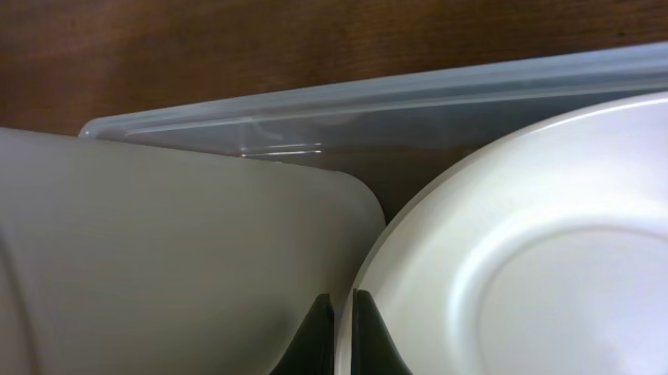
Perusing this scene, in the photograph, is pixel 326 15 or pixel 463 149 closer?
pixel 463 149

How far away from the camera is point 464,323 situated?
14.4 cm

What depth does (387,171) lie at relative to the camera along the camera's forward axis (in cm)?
19.6

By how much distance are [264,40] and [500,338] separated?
21.8 cm

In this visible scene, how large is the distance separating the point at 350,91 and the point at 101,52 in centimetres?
31.6

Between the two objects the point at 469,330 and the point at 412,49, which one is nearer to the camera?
the point at 469,330

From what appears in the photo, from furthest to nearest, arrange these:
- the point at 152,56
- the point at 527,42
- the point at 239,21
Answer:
the point at 152,56
the point at 239,21
the point at 527,42

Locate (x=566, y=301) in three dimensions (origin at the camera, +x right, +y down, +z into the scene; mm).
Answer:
(92, 45, 135)

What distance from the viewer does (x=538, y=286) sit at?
138 mm

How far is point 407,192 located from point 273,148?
9.1 centimetres

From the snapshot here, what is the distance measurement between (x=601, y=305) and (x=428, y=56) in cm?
13.7

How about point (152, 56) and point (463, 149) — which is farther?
point (152, 56)

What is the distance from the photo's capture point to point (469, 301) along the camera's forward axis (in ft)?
0.472

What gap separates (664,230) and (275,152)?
0.629ft

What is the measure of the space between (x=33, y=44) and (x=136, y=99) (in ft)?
0.617

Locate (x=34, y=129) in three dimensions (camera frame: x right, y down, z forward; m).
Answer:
(-0.329, -0.064, 0.371)

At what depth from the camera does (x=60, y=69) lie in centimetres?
34.3

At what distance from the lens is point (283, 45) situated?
22.3cm

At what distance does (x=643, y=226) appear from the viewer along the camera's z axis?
121 mm

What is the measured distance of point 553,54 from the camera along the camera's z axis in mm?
158

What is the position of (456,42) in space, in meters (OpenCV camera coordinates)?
(0.063, -0.075, 0.177)

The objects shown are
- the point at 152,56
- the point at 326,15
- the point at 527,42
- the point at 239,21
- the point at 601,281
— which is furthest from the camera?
the point at 152,56

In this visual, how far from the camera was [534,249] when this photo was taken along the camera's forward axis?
13.6 centimetres
